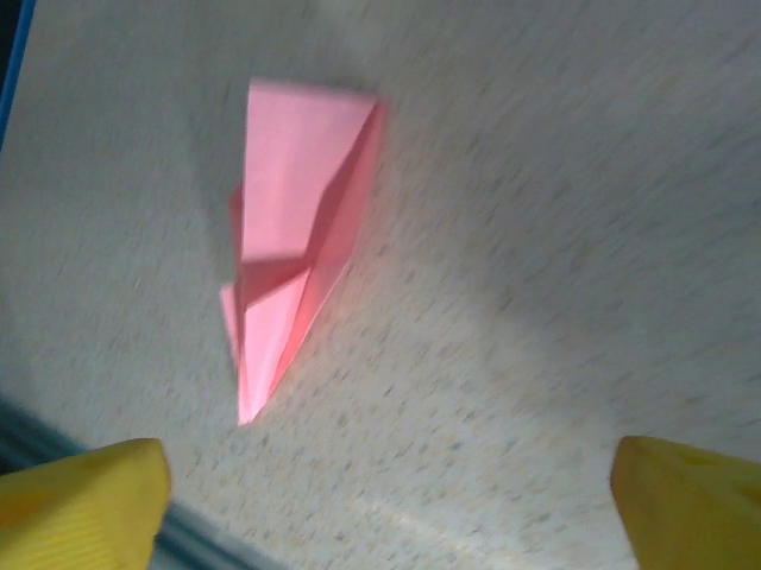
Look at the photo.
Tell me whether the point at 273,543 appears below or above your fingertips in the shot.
The point at 273,543 appears below the fingertips in the shot.

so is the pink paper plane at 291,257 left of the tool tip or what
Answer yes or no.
Yes

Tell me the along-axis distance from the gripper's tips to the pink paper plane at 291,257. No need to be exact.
About 19 cm, forward only.

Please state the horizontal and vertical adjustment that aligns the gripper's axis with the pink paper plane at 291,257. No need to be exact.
You'd move 6 cm to the left and 3 cm down.

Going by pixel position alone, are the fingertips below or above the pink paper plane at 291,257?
In the frame, the fingertips are below the pink paper plane at 291,257.

